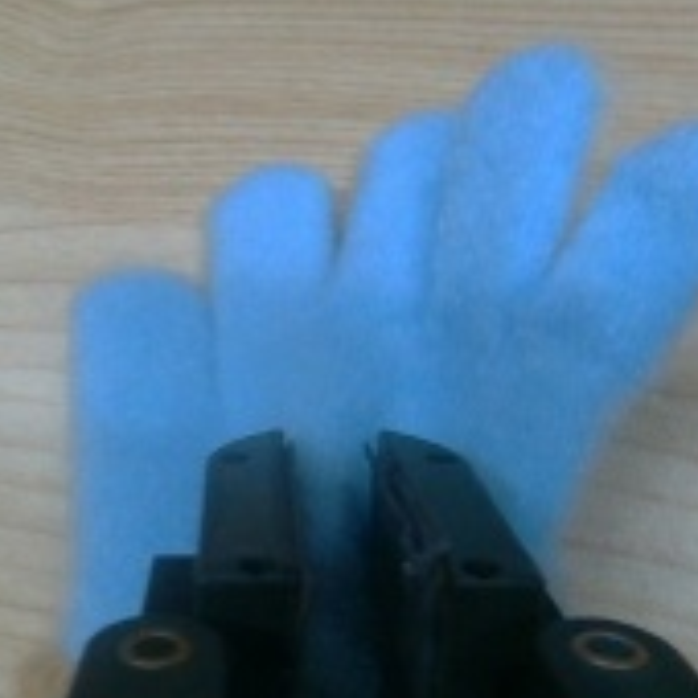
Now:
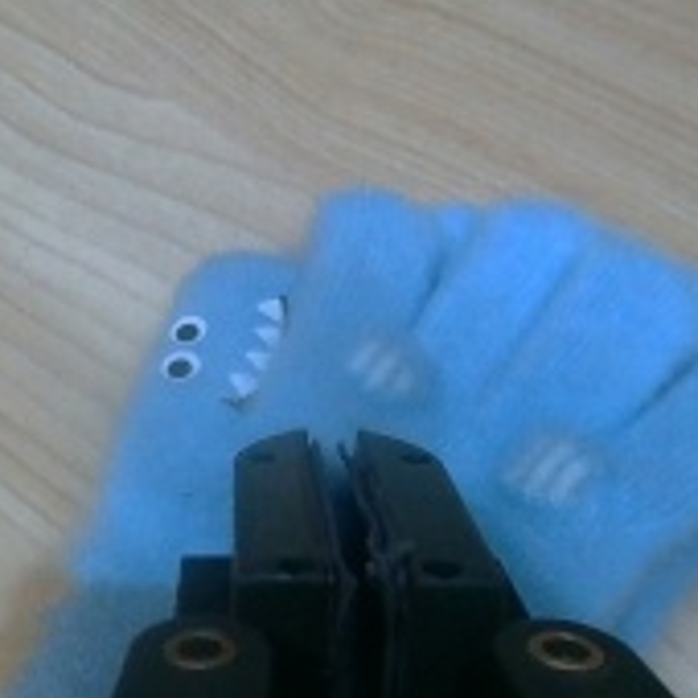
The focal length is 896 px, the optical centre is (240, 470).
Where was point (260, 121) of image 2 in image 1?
[27, 175]
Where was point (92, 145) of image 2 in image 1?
out of view
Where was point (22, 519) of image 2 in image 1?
out of view
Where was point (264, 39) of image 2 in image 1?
[0, 98]
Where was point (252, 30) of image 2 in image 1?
out of view
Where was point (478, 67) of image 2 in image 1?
[216, 37]
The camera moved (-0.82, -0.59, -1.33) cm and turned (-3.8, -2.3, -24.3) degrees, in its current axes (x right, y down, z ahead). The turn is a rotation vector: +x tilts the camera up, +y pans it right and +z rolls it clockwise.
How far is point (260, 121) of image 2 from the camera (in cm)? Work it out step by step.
Match in image 1: (27, 175)
Lens distortion: small
Without the rotation = (27, 175) rotated by (3.8, 2.3, 24.3) degrees = (214, 55)
Shift in y = 55 − 121 = -66 px
Pixels from centre = 55 − 470 = -415 px
Depth = (focal length × move down − pixels from centre × move ahead) / shift = (896 × (-0.59) − (-415) × (-1.33)) / (-66) = (-528.64 − 551.95) / (-66) = -1080.59 / (-66) = 16.4 cm
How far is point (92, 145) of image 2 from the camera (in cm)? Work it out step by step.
Match in image 1: out of view, so can't triangulate
Depth by eye ≈ 16.6 cm
